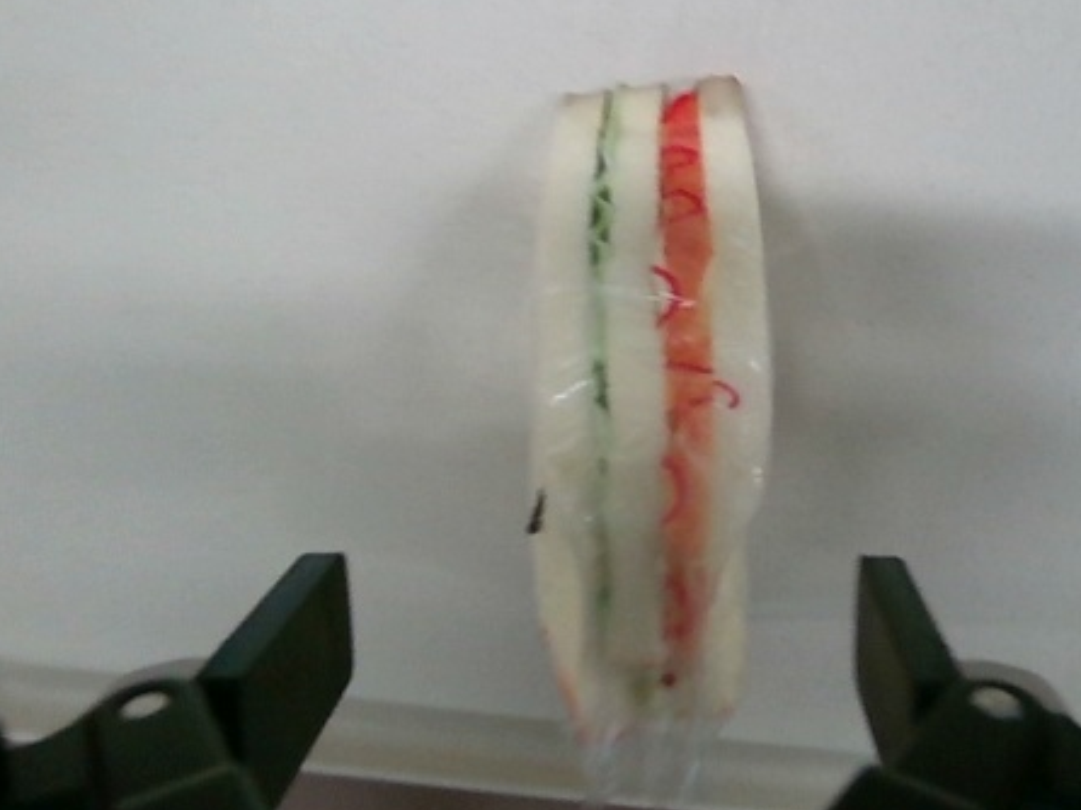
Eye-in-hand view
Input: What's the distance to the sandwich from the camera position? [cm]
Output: I'd estimate 19.3 centimeters.
